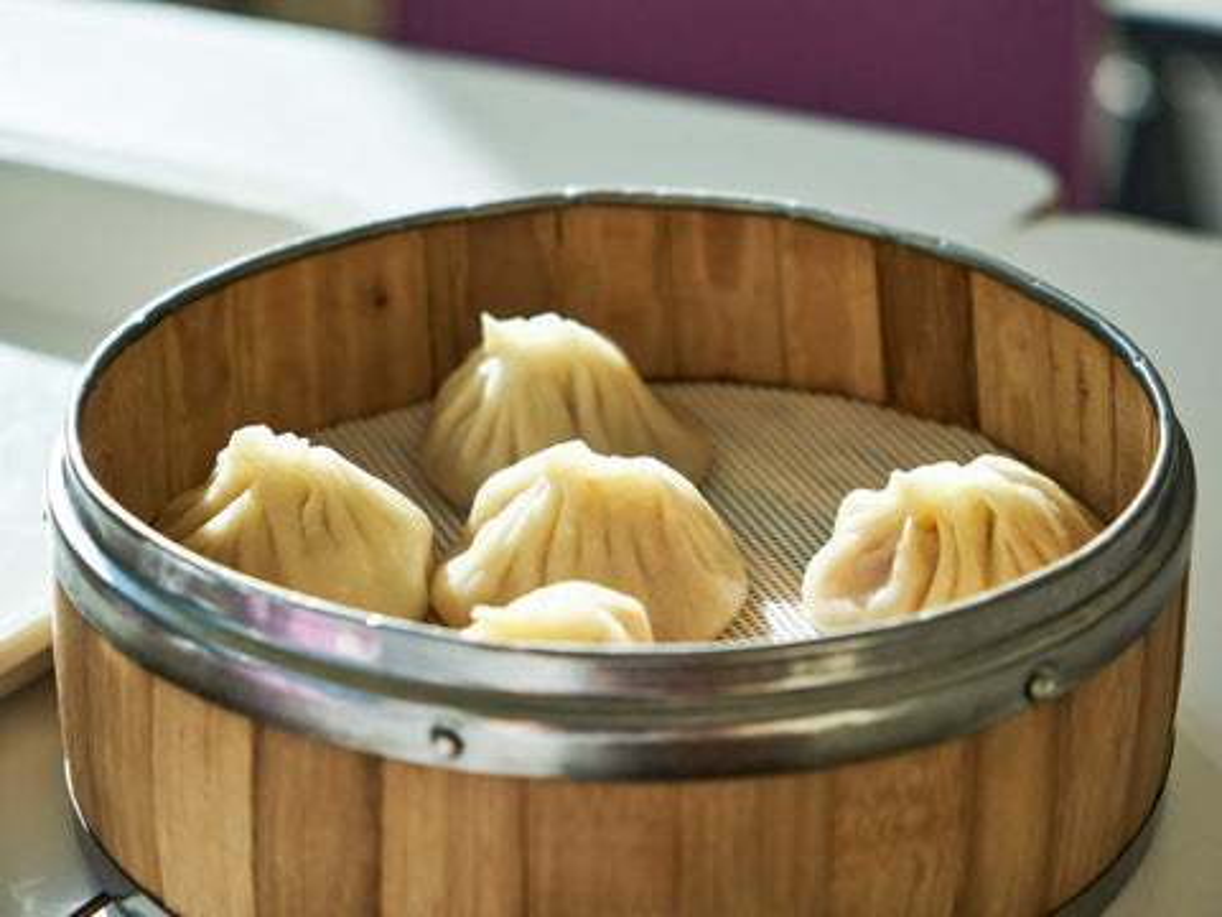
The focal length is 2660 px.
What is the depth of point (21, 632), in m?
0.512
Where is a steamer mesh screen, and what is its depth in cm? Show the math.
Pixel: (744, 475)
Endpoints: (316, 439), (994, 449)
Size in the image = √((994 − 316)² + (449 − 439)²) = 678 px
Actual size ≈ 14.9 cm
Depth = focal length × actual size / size in the image = 2660 × 14.9 / 678 = 58.5 cm
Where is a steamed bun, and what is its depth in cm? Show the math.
Pixel: (596, 541)
Endpoints: (464, 528), (739, 556)
Size in the image = √((739 − 464)² + (556 − 528)²) = 276 px
Actual size ≈ 5.4 cm
Depth = focal length × actual size / size in the image = 2660 × 5.4 / 276 = 52.0 cm
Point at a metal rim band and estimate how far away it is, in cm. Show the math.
Pixel: (650, 683)
Endpoints: (59, 582), (1149, 622)
Size in the image = √((1149 − 59)² + (622 − 582)²) = 1091 px
Actual size ≈ 17.0 cm
Depth = focal length × actual size / size in the image = 2660 × 17.0 / 1091 = 41.4 cm
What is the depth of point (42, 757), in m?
0.507
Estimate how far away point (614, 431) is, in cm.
58.4
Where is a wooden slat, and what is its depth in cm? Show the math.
Pixel: (120, 757)
Endpoints: (87, 625), (143, 887)
Size in the image = √((143 − 87)² + (887 − 625)²) = 268 px
Actual size ≈ 4.5 cm
Depth = focal length × actual size / size in the image = 2660 × 4.5 / 268 = 44.7 cm
